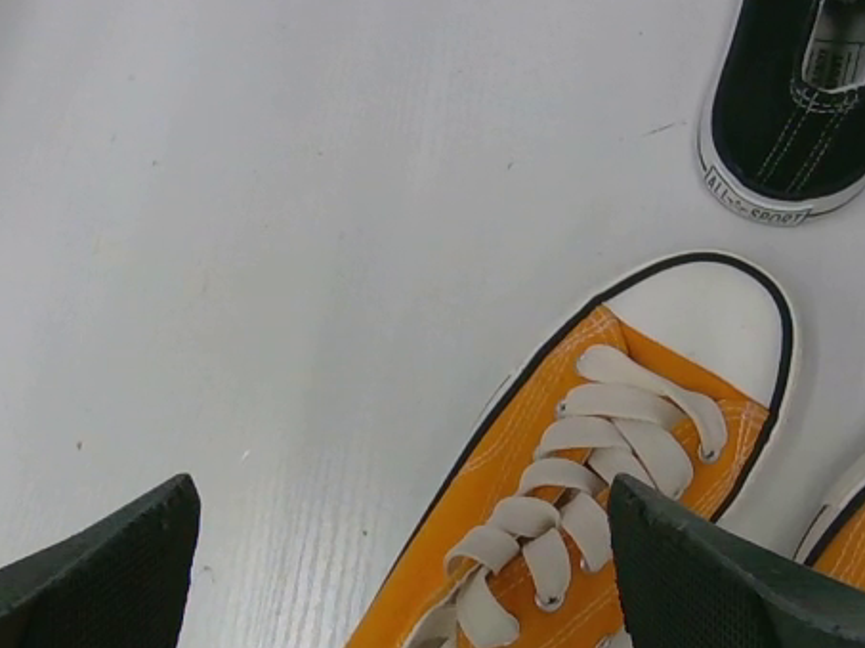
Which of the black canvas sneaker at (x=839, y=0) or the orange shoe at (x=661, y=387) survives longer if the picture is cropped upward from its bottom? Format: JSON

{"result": "the black canvas sneaker"}

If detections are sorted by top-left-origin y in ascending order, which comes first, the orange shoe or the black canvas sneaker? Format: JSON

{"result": "the black canvas sneaker"}

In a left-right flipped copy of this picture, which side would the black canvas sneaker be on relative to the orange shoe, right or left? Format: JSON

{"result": "left"}

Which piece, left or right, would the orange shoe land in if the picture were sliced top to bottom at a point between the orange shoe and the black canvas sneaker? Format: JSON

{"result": "left"}

